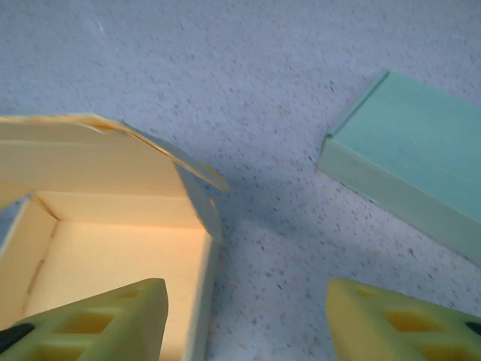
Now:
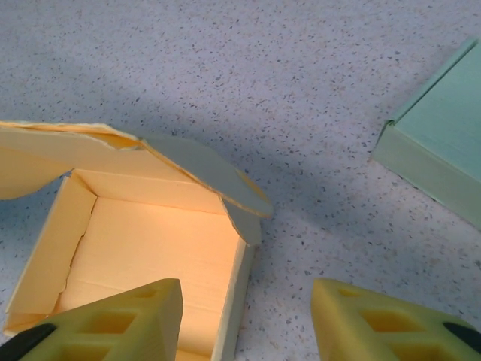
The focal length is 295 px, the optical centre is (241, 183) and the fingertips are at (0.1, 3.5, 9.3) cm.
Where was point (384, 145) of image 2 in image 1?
[326, 157]
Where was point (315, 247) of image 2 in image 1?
[273, 250]
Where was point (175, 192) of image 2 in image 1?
[139, 208]
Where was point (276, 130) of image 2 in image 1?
[232, 149]
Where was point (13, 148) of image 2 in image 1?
out of view
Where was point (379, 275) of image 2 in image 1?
[332, 270]
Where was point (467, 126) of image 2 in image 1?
[389, 137]
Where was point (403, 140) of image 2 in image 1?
[341, 151]
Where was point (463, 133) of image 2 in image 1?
[387, 143]
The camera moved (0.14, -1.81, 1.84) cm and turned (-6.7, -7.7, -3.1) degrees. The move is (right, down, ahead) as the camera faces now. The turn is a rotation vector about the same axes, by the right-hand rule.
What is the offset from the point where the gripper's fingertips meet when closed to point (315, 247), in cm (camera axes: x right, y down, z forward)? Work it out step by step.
Match in image 1: (273, 250)
Lens distortion: small
Corrected for the turn = (273, 250) rotated by (6.7, 7.7, 3.1) degrees = (310, 218)
Disparity in y = 218 - 247 = -29 px
Pixels from centre = 218 - 183 = 35 px
Depth = (focal length * move down - pixels from centre * move ahead) / disparity = (295 * (-1.81) - 35 * 1.84) / (-29) = (-533.95 - 64.4) / (-29) = -598.35 / (-29) = 20.6 cm
Right of the camera = (x - centre x) * depth / focal length = (315 - 241) * 20.6 / 295 = 5.2 cm
Down from the camera = (y - centre y) * depth / focal length = (247 - 183) * 20.6 / 295 = 4.5 cm
Offset = (right, down, depth) - fingertips = (5.2, 4.5, 20.6) - (0.1, 3.5, 9.3) = (5.1, 1.0, 11.3) cm
Is that point where the fingertips would close? no
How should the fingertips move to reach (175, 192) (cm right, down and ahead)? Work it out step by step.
Match in image 1: (139, 208)
Lens distortion: small
Corrected for the turn = (139, 208) rotated by (6.7, 7.7, 3.1) degrees = (182, 169)
Disparity in y = 169 - 192 = -23 px
Pixels from centre = 169 - 183 = -14 px
Depth = (focal length * move down - pixels from centre * move ahead) / disparity = (295 * (-1.81) - (-14) * 1.84) / (-23) = (-533.95 - (-25.76)) / (-23) = -508.19 / (-23) = 22.1 cm
Right of the camera = (x - centre x) * depth / focal length = (175 - 241) * 22.1 / 295 = -4.9 cm
Down from the camera = (y - centre y) * depth / focal length = (192 - 183) * 22.1 / 295 = 0.7 cm
Offset = (right, down, depth) - fingertips = (-4.9, 0.7, 22.1) - (0.1, 3.5, 9.3) = (-5.0, -2.8, 12.8) cm
Is that point where the fingertips would close? no
